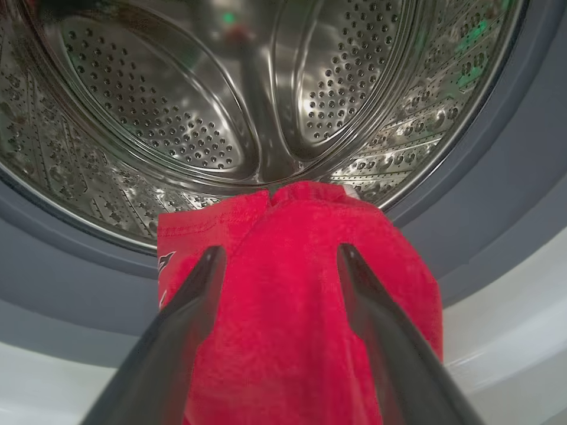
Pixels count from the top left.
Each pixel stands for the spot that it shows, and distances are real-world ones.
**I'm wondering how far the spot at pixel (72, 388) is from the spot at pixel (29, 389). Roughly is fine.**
20 millimetres.

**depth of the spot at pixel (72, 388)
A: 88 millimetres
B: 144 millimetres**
B

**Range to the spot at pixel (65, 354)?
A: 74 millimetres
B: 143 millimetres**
B

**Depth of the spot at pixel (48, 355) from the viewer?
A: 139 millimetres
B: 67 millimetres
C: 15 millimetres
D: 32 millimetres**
A

